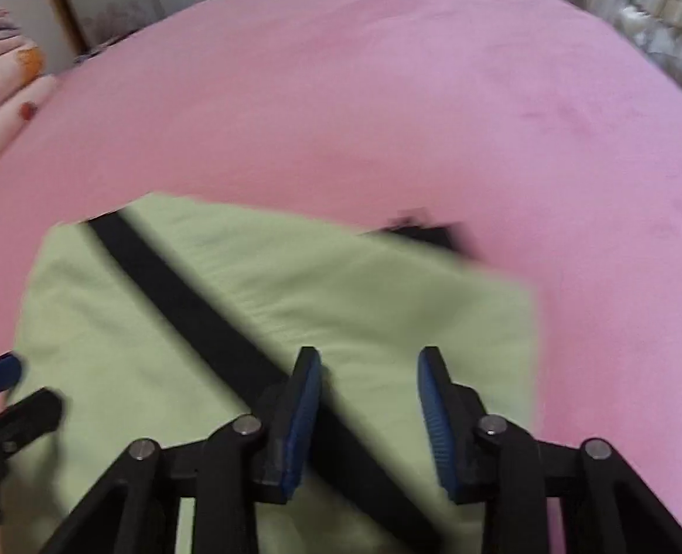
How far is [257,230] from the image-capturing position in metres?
0.16

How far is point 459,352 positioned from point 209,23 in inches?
35.54

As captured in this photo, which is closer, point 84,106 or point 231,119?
point 231,119

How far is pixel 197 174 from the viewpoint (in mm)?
274

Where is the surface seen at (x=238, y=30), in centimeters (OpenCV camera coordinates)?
(-20.3, -45.7, 53.8)

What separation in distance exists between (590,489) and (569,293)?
0.12 metres

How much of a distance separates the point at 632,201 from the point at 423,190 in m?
0.14

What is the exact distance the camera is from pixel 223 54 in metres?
0.46

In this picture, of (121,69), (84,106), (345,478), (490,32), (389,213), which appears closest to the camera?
(345,478)

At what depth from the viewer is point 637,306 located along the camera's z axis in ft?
0.43

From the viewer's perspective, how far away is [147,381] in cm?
13.6

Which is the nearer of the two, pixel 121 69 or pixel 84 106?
pixel 84 106

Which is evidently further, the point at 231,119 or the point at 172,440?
the point at 231,119

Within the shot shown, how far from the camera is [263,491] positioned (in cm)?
6.5

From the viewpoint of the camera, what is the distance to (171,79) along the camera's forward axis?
18.21 inches

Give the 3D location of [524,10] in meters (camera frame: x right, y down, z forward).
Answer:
(0.245, -0.369, 0.345)

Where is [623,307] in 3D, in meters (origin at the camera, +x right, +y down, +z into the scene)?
(0.137, 0.017, 0.134)

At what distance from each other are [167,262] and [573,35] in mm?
468

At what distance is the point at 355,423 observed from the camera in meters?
0.12

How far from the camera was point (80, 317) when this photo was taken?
6.13 inches

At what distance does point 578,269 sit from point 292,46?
43.1 centimetres

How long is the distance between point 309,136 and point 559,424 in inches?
9.74

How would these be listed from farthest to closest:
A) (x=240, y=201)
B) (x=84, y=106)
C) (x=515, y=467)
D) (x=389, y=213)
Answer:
(x=84, y=106) > (x=240, y=201) > (x=389, y=213) > (x=515, y=467)
